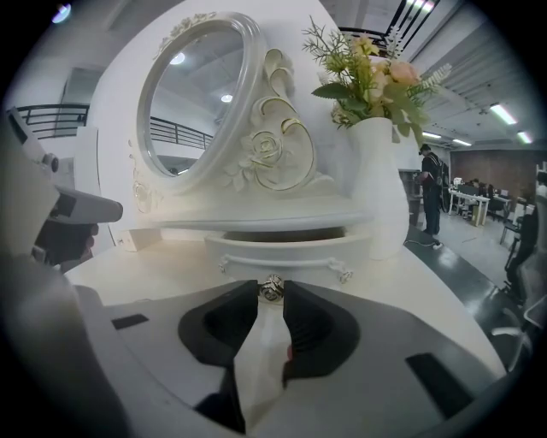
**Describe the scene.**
A white dressing table with a carved mirror and a drawer stands in front of the gripper, with a white vase of flowers on the right. Behind it is a large indoor workspace with ceiling lights, desks and a person standing in dark clothes.

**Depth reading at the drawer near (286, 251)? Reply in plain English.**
The camera is separated from the drawer near (286, 251) by 4.4in.

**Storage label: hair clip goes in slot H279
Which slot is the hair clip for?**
The hair clip goes in slot H279.

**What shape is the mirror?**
A tilted oval

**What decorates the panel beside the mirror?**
It has a raised rose with leaves and curling scrolls.

